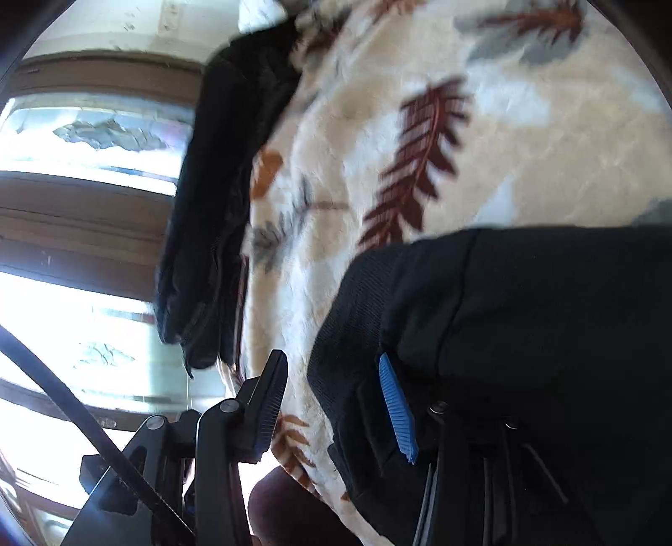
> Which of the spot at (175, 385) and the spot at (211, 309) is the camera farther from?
spot at (175, 385)
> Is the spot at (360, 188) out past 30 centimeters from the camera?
no
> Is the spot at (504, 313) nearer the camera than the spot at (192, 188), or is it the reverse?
spot at (504, 313)
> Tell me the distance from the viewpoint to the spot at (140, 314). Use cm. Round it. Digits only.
75
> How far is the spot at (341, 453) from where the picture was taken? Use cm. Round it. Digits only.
12
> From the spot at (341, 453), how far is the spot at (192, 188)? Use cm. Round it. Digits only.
39
